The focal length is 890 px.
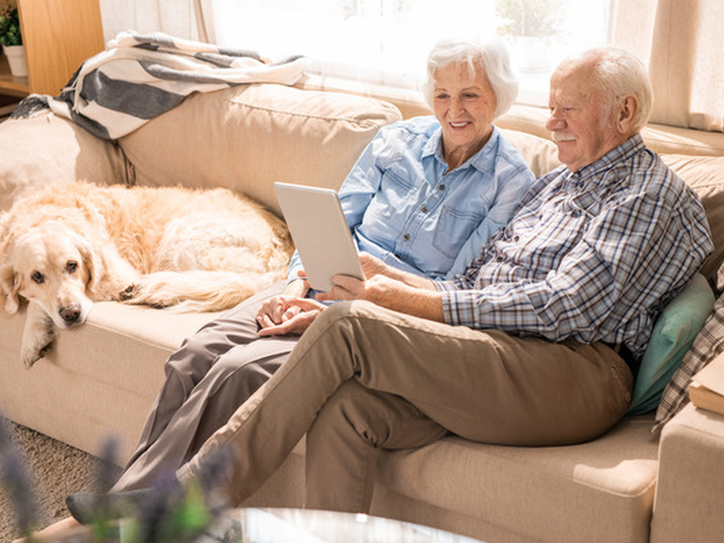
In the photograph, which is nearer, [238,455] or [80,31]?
[238,455]

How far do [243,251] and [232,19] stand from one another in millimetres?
1185

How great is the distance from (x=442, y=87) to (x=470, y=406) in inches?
33.9

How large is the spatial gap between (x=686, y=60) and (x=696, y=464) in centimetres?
129

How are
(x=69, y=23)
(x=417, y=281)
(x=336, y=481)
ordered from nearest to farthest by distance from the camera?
1. (x=336, y=481)
2. (x=417, y=281)
3. (x=69, y=23)

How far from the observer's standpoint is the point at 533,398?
1.78 m

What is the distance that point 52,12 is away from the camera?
136 inches

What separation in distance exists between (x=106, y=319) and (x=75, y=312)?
0.28 feet

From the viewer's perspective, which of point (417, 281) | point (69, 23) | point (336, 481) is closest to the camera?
point (336, 481)

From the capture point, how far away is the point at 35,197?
8.67 feet

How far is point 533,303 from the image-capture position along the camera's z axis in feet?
6.07

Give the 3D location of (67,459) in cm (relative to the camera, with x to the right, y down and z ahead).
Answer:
(-83, 53, 254)

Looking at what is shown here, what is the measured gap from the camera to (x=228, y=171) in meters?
2.89

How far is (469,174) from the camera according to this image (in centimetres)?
225

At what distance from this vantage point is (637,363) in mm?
1954

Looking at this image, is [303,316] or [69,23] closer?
[303,316]

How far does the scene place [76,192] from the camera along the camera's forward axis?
270 cm

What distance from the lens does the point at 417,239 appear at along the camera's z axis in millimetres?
2252

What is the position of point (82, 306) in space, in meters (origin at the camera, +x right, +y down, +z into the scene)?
(-0.74, 0.09, 2.38)

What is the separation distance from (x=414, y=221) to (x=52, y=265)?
981mm

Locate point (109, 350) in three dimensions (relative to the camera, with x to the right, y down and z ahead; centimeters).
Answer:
(-66, 21, 234)

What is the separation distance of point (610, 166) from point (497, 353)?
0.51 metres

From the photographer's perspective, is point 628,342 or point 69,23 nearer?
point 628,342
